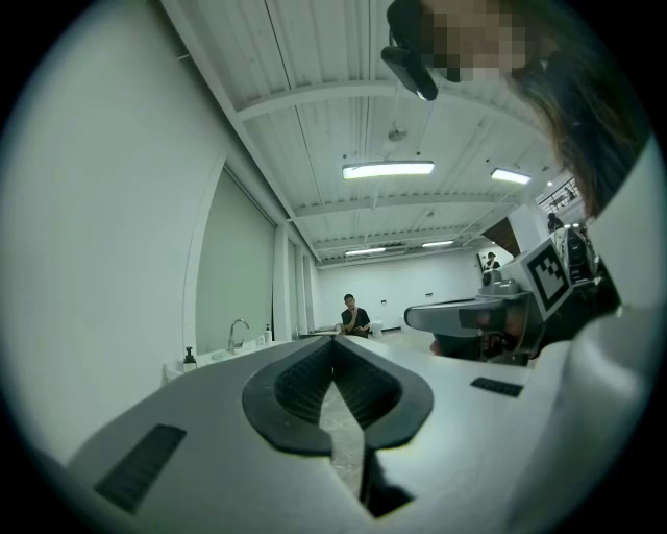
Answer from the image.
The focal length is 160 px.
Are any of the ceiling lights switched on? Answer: Yes, the ceiling lights are glowing.
I want to know how far the faucet at (230, 341) is from the camera. No need to be exact. Answer: about 0.9 m
Tell me how far into the scene point (428, 194) sits, measured from the camera. No need to be exact. Answer: about 2.5 m
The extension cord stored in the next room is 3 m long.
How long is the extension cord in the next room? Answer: 3 m
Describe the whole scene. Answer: A fisheye view shows a bright room with white walls and a white ceiling fitted with lit rectangular lights. A dark gripper is in the foreground, with a sink area along the left wall and a person in dark clothing in the background. On the right are a device with a black-and-white square marker and someone with long dark hair close to the camera.
